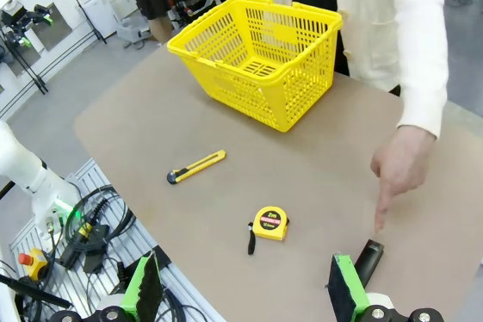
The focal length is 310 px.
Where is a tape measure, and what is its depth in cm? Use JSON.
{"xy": [270, 222], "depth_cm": 54.6}
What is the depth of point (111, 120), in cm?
92.9
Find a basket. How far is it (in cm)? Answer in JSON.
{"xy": [259, 54], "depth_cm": 85.4}
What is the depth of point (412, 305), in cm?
40.5
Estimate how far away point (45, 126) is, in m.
3.002
